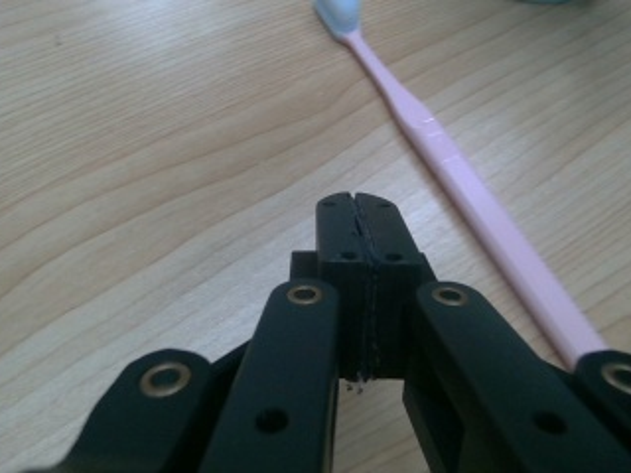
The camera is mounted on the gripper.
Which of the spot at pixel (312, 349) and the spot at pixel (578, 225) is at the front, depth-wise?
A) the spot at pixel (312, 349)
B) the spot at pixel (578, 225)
A
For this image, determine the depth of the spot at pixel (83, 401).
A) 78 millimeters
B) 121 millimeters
B
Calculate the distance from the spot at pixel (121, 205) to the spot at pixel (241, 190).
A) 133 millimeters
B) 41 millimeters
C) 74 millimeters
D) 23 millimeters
B
